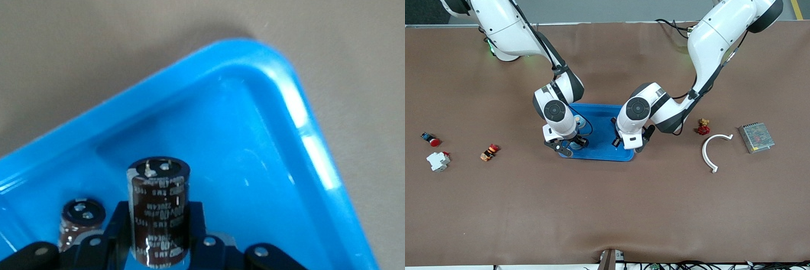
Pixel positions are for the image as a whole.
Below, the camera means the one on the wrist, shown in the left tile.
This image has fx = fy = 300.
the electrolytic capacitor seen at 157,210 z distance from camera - 13.6 centimeters
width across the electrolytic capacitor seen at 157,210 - 2.8 centimeters
